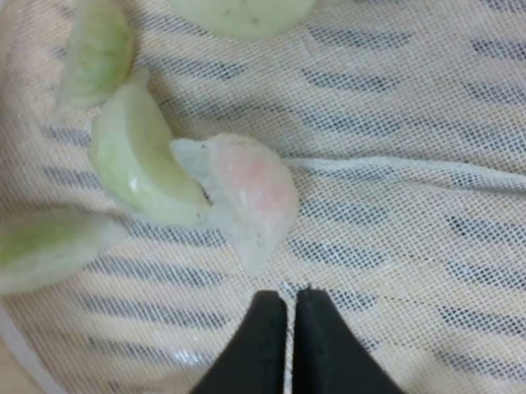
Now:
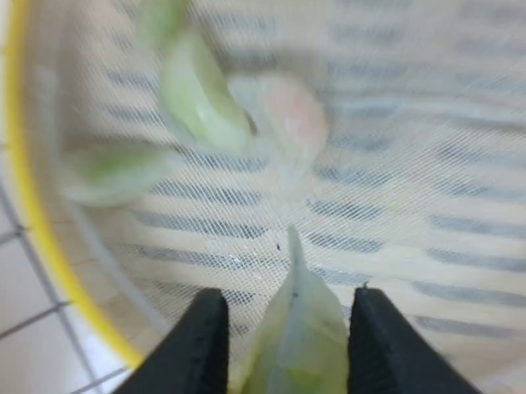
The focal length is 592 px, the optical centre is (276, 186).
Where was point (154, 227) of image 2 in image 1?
[90, 313]
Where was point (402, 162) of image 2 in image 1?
[401, 240]
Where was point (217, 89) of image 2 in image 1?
[158, 153]
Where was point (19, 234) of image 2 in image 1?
out of view
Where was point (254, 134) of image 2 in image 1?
[209, 204]
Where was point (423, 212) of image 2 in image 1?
[429, 304]
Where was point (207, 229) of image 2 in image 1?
[158, 318]
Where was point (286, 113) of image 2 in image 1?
[244, 180]
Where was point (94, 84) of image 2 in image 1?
[21, 143]
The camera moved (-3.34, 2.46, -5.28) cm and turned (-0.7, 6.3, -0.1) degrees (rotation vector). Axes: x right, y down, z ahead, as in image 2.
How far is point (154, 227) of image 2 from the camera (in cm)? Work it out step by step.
Same point in image 1: (90, 313)
Lens distortion: small
With the camera's turn undone = (90, 313) rotated by (0.7, -6.3, 0.1) degrees = (16, 310)
Disparity in x = 16 - 154 = -138 px
Pixels from centre = 16 - 276 = -260 px
Depth = (focal length * move right - pixels from centre * move ahead) / disparity = (592 * (-3.34) - (-260) * (-5.28)) / (-138) = (-1977.28 - 1372.8) / (-138) = -3350.08 / (-138) = 24.3 cm
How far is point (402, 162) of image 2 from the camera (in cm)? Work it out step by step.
Same point in image 1: (401, 240)
Lens distortion: small
With the camera's turn undone = (401, 240) rotated by (0.7, -6.3, 0.1) degrees = (334, 232)
Disparity in y = 232 - 162 = 70 px
Pixels from centre = 232 - 186 = 46 px
Depth = (focal length * move down - pixels from centre * move ahead) / disparity = (592 * 2.46 - 46 * (-5.28)) / 70 = (1456.32 - (-242.88)) / 70 = 1699.2 / 70 = 24.3 cm
